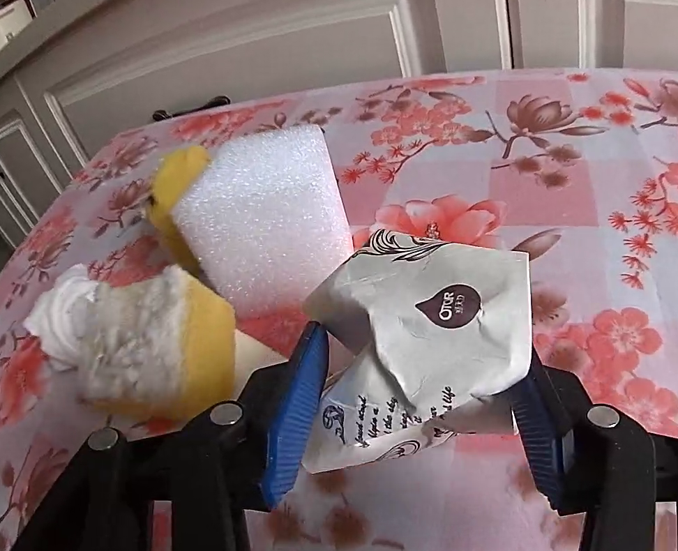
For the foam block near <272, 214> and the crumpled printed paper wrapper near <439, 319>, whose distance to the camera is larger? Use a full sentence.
Of the pair the foam block near <272, 214> and the crumpled printed paper wrapper near <439, 319>, the one farther out is the foam block.
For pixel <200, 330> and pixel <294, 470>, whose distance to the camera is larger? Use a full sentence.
Of the pair pixel <200, 330> and pixel <294, 470>, the one farther out is pixel <200, 330>.
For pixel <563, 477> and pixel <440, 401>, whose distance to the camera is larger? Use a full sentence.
Of the pair pixel <563, 477> and pixel <440, 401>, the one farther out is pixel <440, 401>.
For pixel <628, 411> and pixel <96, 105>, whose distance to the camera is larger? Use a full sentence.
Of the pair pixel <628, 411> and pixel <96, 105>, the one farther out is pixel <96, 105>.
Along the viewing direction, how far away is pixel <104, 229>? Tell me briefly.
The distance between the lens and pixel <104, 229> is 32.4 cm.
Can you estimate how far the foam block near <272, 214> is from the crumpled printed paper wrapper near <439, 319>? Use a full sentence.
The segment joining the crumpled printed paper wrapper near <439, 319> and the foam block near <272, 214> has a length of 8.6 cm.
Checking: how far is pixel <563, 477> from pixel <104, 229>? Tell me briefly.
The 3D distance between pixel <563, 477> and pixel <104, 229> comes to 36.0 cm.
